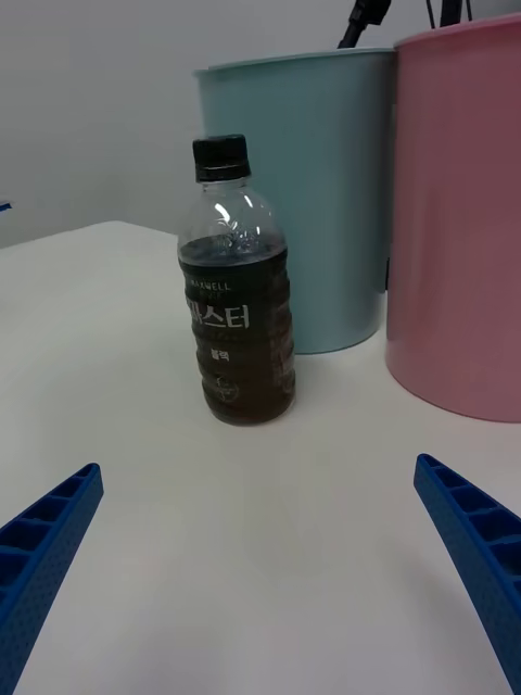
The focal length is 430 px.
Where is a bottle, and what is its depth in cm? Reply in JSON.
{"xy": [234, 288], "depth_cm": 24.5}
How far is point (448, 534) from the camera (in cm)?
12.2
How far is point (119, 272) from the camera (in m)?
0.60
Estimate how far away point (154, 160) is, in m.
1.46
